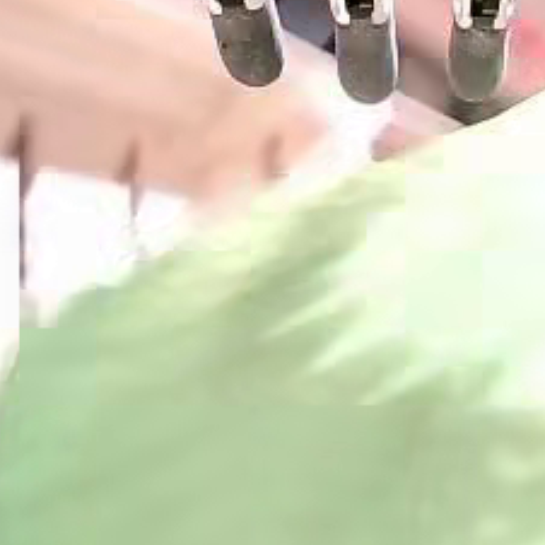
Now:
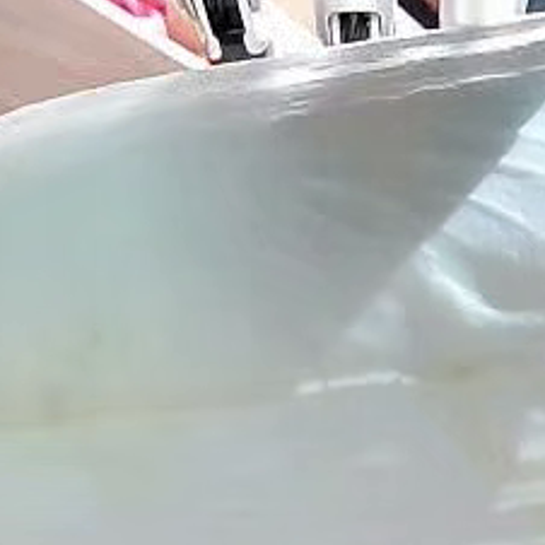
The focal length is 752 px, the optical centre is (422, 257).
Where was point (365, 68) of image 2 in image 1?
moved
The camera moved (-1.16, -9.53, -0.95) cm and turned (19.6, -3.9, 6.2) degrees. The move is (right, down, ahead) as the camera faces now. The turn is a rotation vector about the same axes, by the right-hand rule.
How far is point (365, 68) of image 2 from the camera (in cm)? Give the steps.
Match in image 1: it moved, so can't triangulate
Estimated depth ≈ 10.7 cm
